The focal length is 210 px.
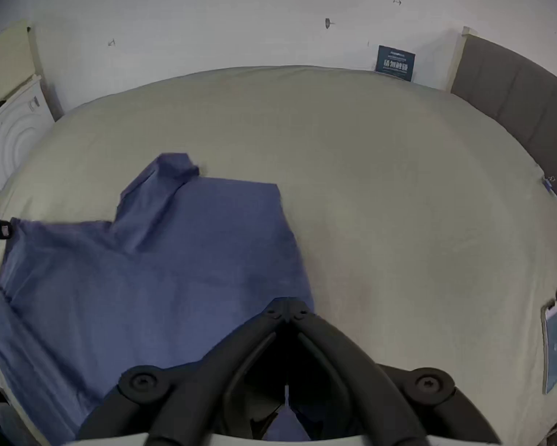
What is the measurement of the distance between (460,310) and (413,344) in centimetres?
6.5

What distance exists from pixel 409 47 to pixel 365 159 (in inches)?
31.23

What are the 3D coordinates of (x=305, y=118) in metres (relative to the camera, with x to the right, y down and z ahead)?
(0.047, -0.186, 0.335)

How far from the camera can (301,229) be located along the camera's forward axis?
201mm

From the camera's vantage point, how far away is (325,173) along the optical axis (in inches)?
9.71

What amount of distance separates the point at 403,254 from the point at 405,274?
0.071 ft

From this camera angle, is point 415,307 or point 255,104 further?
point 255,104

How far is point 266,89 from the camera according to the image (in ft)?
1.45

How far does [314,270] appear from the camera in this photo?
177 millimetres

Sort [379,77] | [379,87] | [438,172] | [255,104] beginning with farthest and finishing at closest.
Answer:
1. [379,77]
2. [379,87]
3. [255,104]
4. [438,172]

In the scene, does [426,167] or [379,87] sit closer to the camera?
[426,167]

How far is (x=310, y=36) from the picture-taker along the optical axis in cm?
56.2

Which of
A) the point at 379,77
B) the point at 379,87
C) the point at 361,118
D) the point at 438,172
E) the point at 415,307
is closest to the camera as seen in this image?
the point at 415,307

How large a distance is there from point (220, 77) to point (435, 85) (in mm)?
937

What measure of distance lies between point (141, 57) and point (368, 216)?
1089 millimetres

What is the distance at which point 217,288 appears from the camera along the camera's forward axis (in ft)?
0.51

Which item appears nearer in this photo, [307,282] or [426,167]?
[307,282]

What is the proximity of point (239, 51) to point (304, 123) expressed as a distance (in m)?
0.62

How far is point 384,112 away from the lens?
1.178ft

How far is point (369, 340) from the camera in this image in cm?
14.0

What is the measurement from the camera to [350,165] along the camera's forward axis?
25.4 cm

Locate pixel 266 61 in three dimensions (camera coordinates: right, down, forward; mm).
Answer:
(-59, -633, 654)

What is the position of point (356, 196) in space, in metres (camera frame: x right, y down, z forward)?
(0.089, -0.030, 0.223)
